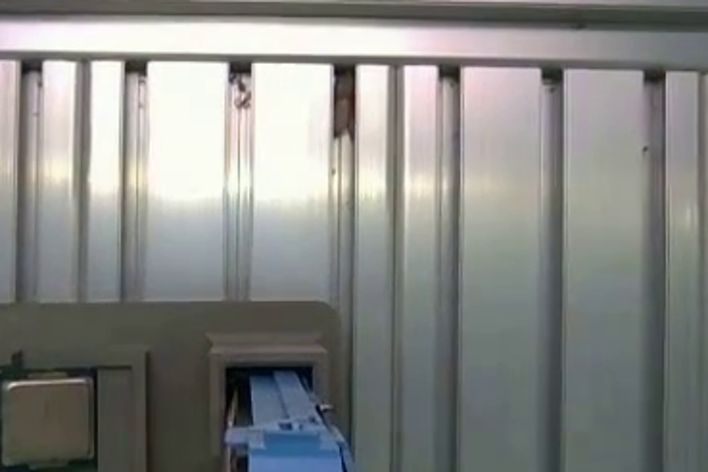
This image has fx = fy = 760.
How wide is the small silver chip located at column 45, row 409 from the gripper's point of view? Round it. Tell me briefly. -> Around 3cm, I'd say.
